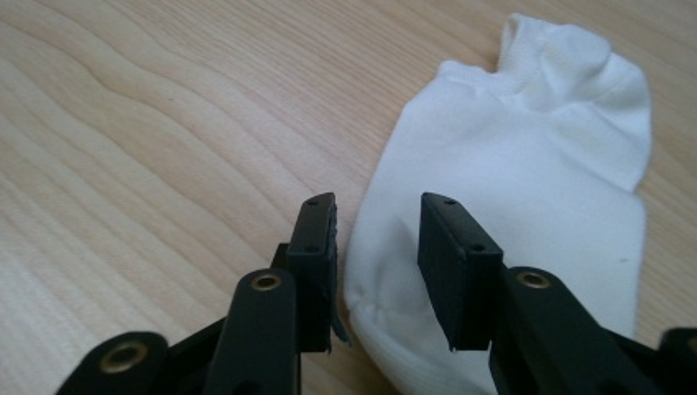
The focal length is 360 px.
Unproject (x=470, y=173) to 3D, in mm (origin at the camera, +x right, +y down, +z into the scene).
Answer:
(38, -7, 111)

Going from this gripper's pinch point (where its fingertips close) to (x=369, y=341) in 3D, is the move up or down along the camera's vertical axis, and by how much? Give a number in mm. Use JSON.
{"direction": "down", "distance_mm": 28}

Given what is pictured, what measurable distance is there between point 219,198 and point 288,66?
0.063 m

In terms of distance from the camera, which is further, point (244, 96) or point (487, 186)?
point (244, 96)

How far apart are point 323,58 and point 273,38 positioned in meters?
0.023

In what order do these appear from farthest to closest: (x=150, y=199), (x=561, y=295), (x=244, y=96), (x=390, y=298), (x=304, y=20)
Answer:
1. (x=304, y=20)
2. (x=244, y=96)
3. (x=150, y=199)
4. (x=390, y=298)
5. (x=561, y=295)

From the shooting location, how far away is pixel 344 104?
13.8 centimetres

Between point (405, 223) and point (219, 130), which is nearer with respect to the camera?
point (405, 223)

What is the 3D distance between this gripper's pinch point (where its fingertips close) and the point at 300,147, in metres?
0.039

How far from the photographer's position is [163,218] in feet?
0.372

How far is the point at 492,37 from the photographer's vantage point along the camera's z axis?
16.2 centimetres

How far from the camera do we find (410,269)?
0.094 metres

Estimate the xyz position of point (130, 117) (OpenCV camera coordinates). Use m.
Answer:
(-0.079, -0.029, 0.129)

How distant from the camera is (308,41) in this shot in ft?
0.499

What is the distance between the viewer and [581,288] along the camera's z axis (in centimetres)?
9.5

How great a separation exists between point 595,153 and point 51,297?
0.176 meters

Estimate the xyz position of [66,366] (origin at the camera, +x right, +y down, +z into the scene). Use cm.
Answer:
(-7.4, 4.5, 9.4)

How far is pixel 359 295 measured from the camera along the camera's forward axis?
9.0 centimetres

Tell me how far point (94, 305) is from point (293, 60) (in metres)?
0.110

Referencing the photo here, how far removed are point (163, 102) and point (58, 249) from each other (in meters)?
0.060

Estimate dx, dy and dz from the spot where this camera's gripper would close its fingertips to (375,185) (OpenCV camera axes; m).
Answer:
(-0.001, -0.010, -0.006)

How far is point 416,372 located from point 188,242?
76 millimetres

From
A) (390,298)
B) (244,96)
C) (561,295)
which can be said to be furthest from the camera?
(244,96)

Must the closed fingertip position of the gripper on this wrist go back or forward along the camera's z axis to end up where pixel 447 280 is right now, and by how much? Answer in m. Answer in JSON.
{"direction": "back", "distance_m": 0.038}

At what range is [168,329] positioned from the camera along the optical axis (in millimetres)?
99

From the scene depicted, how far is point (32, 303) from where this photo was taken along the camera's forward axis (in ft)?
0.326
